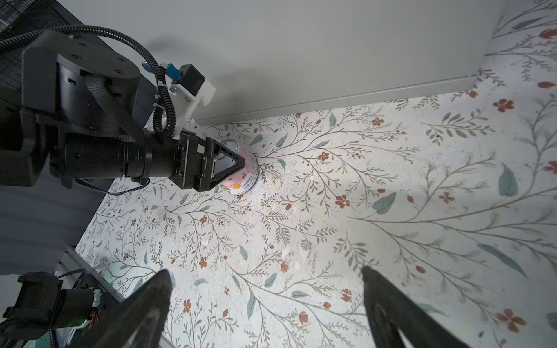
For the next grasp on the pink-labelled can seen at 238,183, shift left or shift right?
left
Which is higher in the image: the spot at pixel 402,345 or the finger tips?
the finger tips
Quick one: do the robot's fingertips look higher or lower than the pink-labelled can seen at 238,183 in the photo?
lower
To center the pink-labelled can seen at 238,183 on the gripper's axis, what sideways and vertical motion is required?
left by 47 mm; down by 83 mm
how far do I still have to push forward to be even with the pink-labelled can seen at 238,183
around 229 mm
